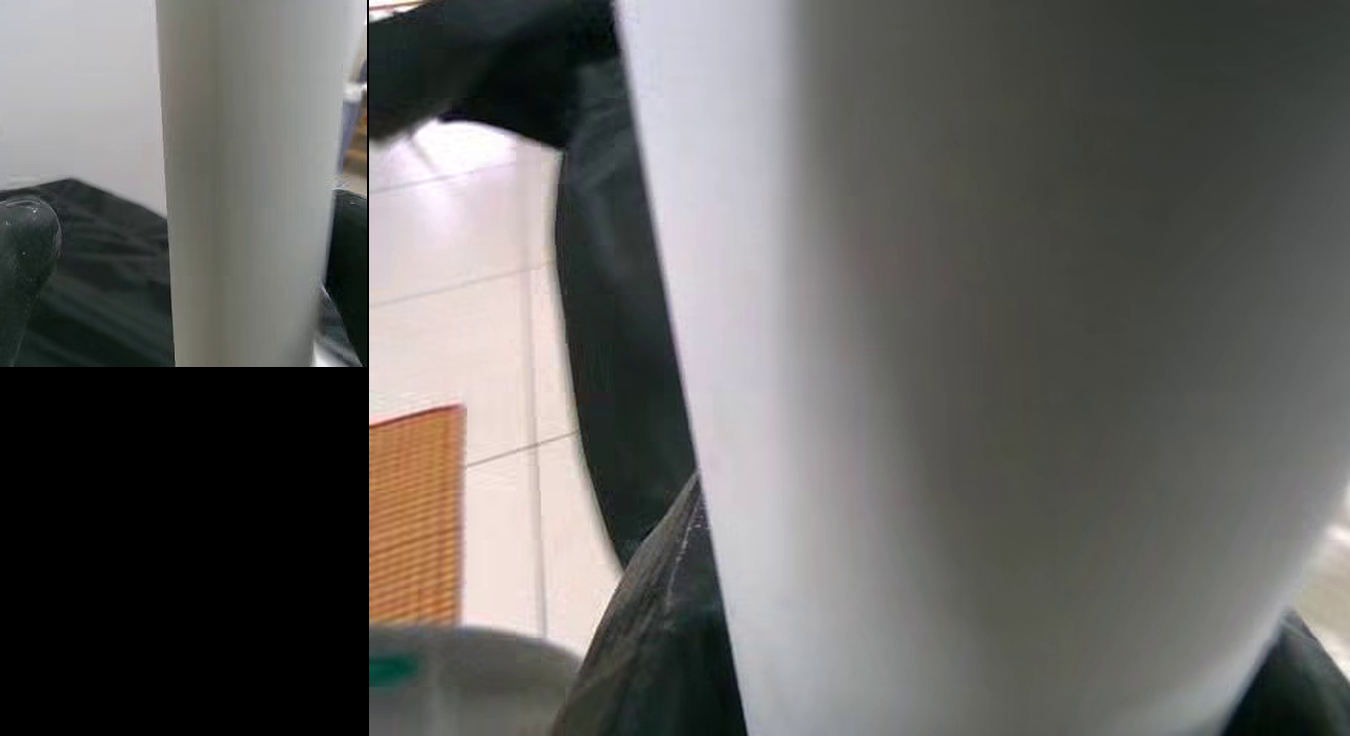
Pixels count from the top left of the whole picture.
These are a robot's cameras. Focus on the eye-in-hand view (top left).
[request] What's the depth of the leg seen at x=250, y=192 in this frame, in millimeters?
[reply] About 68 mm.
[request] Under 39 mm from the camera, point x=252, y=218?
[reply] No.
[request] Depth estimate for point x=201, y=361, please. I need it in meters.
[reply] About 0.080 m.
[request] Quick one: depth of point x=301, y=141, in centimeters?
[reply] About 6.7 cm.
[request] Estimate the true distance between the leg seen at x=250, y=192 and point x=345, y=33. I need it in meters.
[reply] About 0.028 m.
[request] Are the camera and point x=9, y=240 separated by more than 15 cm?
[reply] No.
